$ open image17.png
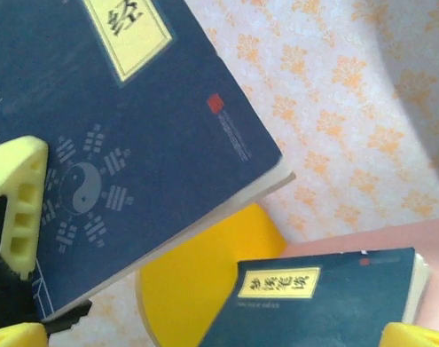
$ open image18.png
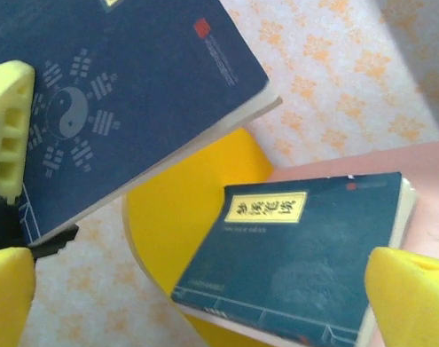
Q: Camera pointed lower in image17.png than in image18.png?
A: no
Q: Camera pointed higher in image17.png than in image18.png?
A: yes
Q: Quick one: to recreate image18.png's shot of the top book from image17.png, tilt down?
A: yes
